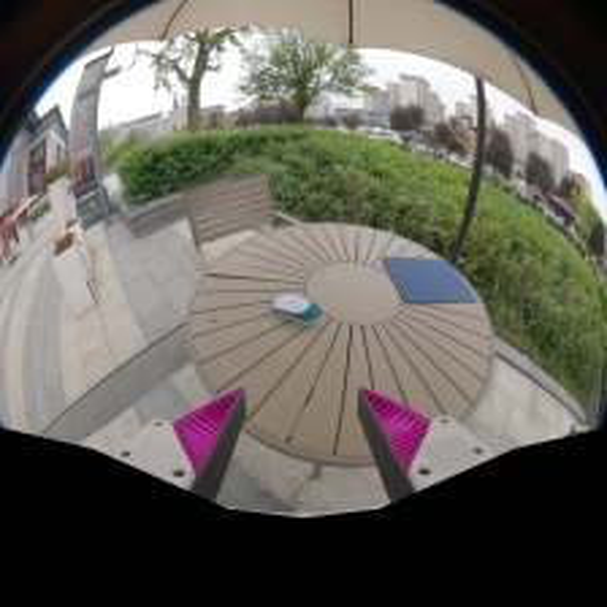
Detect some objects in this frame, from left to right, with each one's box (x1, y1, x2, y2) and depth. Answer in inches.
- wooden slatted chair: [184, 176, 301, 274]; 42.5 in
- white and teal mouse: [274, 295, 322, 325]; 18.5 in
- blue mouse pad: [382, 257, 477, 304]; 23.6 in

